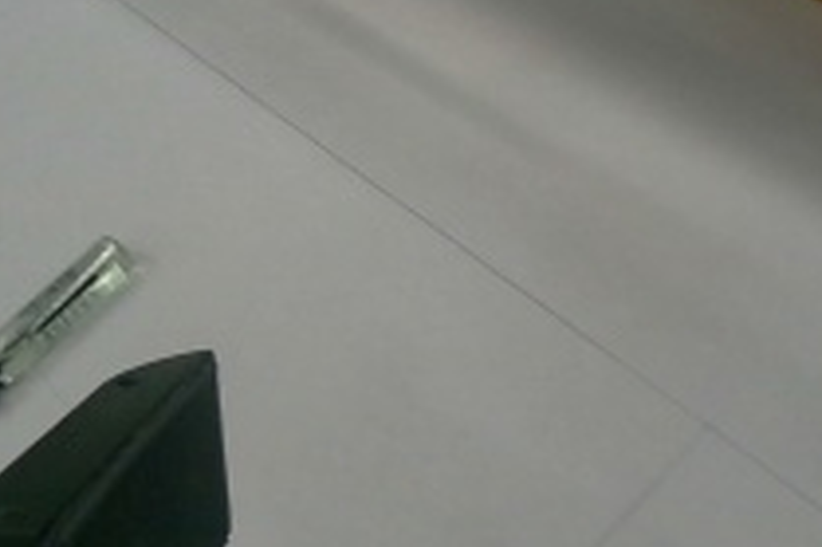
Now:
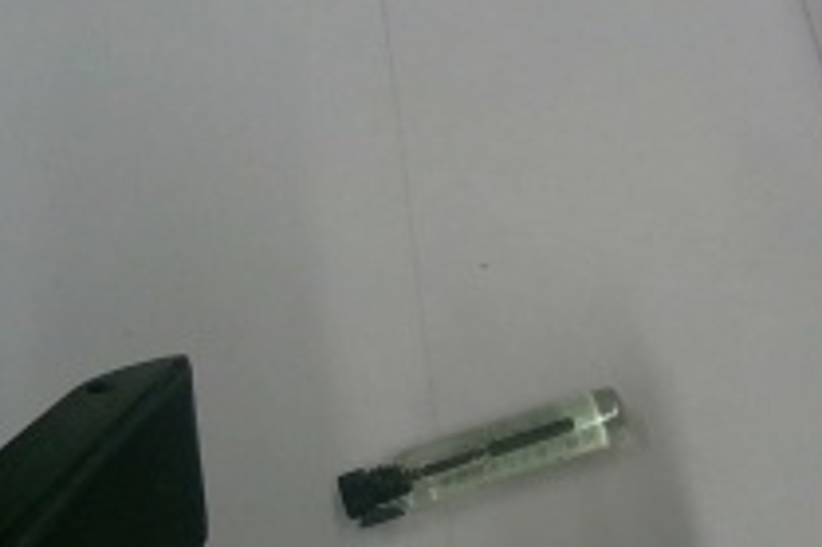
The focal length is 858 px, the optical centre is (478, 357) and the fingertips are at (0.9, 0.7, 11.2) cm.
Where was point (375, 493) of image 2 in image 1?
out of view
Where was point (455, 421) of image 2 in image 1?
[4, 308]
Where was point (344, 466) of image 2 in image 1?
out of view
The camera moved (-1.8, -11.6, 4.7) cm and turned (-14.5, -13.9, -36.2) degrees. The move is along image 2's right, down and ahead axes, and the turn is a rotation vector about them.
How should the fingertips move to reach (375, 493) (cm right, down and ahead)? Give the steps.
Match in image 1: out of view, so can't triangulate
Estimated depth ≈ 14.8 cm
Right of the camera = (x − centre x) × depth ÷ focal length = (375 − 478) × 14.8 ÷ 858 = -1.8 cm
Down from the camera = (y − centre y) × depth ÷ focal length = (493 − 357) × 14.8 ÷ 858 = 2.3 cm
Offset = (right, down, depth) − fingertips = (-1.8, 2.3, 14.8) − (0.9, 0.7, 11.2) = (-2.7, 1.6, 3.6) cm
If I closed now, would that point be between the fingertips? no
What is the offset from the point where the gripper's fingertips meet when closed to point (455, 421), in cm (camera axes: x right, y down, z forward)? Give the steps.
Match in image 1: (4, 308)
Lens distortion: small
Corrected for the turn = (4, 308) rotated by (14.5, 13.9, 36.2) degrees = (391, -103)
Shift in y = -103 − 421 = -524 px
Pixels from centre = -103 − 357 = -460 px
Depth = (focal length × move down − pixels from centre × move ahead) ÷ shift = (858 × (-11.6) − (-460) × 4.7) ÷ (-524) = (-9952.8 − (-2162)) ÷ (-524) = -7790.8 ÷ (-524) = 14.9 cm
Right of the camera = (x − centre x) × depth ÷ focal length = (455 − 478) × 14.9 ÷ 858 = -0.4 cm
Down from the camera = (y − centre y) × depth ÷ focal length = (421 − 357) × 14.9 ÷ 858 = 1.1 cm
Offset = (right, down, depth) − fingertips = (-0.4, 1.1, 14.9) − (0.9, 0.7, 11.2) = (-1.3, 0.4, 3.7) cm
If I closed now, would that point be between the fingertips? no
